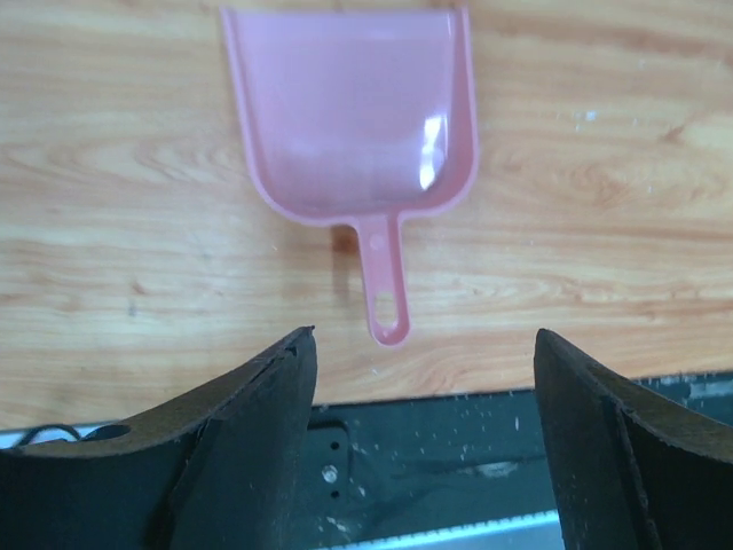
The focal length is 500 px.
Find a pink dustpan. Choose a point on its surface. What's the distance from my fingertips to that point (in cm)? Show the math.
Where the fingertips would meet: at (424, 337), depth ≈ 14.9 cm
Pink dustpan: at (354, 79), depth ≈ 30.8 cm
Ahead = object depth - fingertip depth = 30.8 - 14.9 = 15.9 cm
Right of the fingertips ≈ -4.5 cm
Down from the fingertips ≈ -14.2 cm
Total distance = √(ahead² + right² + down²) = √(15.9² + (-4.5)² + (-14.2)²) = 21.8 cm
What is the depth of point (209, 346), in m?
0.323
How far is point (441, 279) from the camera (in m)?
0.356
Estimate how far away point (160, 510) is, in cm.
6.2
